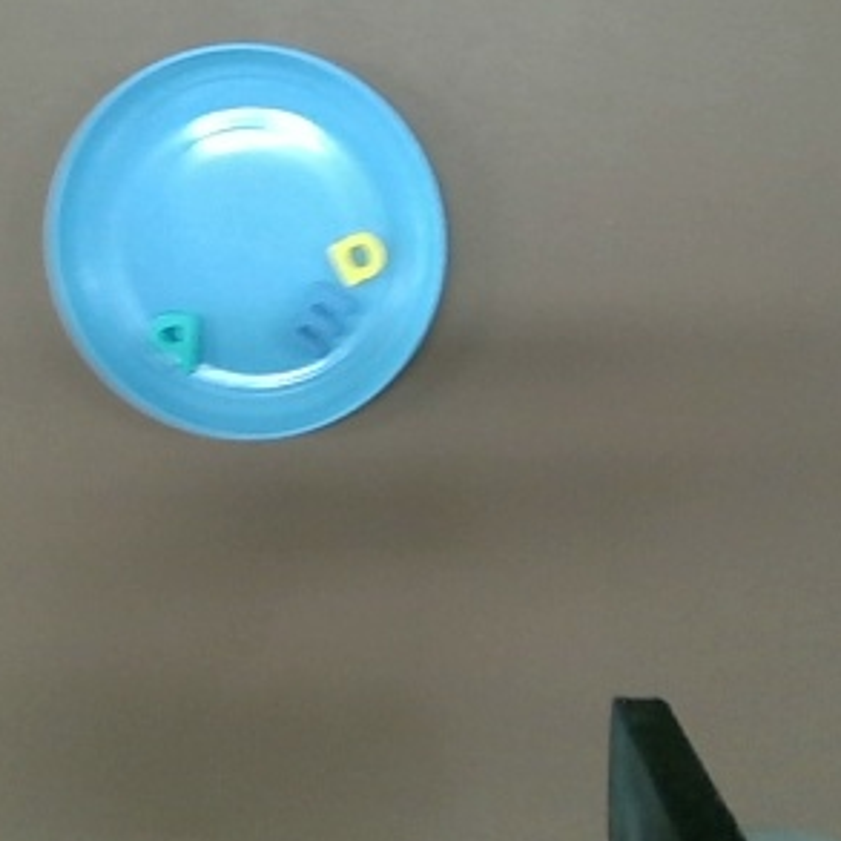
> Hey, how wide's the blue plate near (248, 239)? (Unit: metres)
Approx. 0.197 metres.
